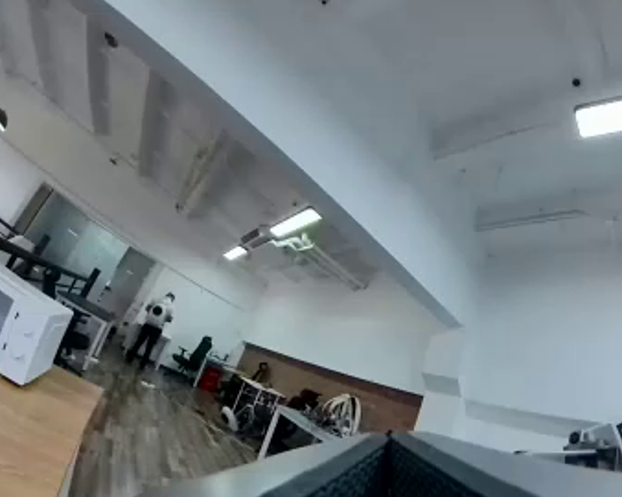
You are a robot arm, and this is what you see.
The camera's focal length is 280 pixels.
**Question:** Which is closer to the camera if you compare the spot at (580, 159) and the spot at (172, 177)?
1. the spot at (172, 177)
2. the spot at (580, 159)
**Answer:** 2

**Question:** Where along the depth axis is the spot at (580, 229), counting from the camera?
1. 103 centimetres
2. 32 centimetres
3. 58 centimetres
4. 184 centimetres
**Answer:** 4

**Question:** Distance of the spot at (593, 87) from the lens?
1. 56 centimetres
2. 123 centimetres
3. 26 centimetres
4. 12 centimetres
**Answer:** 2

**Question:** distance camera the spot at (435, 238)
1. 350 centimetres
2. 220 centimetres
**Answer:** 2

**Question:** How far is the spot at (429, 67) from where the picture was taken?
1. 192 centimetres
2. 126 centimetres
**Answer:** 1

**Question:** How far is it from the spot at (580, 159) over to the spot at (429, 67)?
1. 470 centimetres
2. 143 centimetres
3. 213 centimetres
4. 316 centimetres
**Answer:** 2

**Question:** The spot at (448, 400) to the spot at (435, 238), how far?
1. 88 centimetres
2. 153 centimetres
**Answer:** 2

